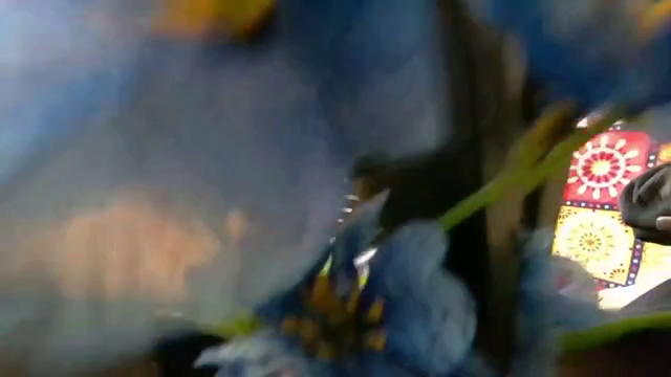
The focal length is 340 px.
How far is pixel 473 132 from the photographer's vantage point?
0.059 metres

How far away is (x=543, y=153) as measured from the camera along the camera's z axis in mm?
55

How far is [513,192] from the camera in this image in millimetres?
56

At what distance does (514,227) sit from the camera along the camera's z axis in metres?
0.057

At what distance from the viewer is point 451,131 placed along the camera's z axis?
0.198 feet

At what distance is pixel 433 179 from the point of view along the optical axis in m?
0.064
